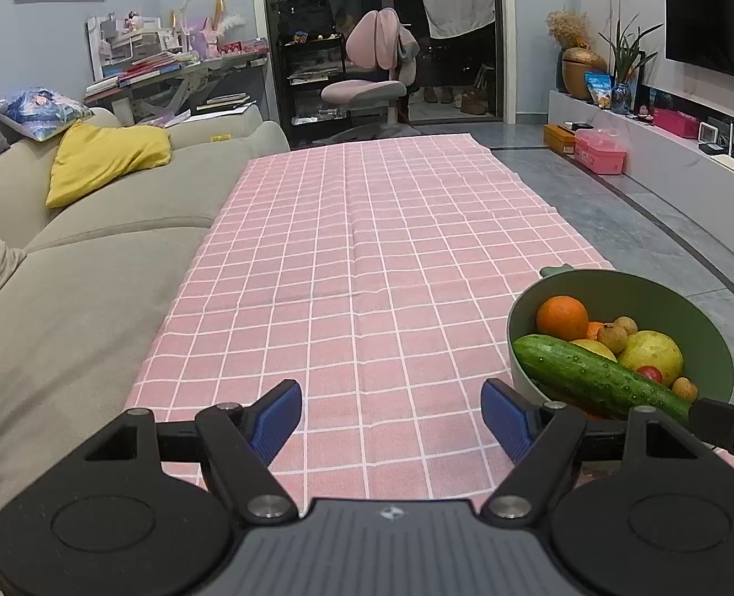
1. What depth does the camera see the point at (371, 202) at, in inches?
27.8
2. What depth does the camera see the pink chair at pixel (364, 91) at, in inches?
80.2
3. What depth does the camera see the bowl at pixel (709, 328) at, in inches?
10.2
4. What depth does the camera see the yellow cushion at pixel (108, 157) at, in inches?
41.4
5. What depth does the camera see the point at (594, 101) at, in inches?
81.3
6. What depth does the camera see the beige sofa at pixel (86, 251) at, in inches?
27.5
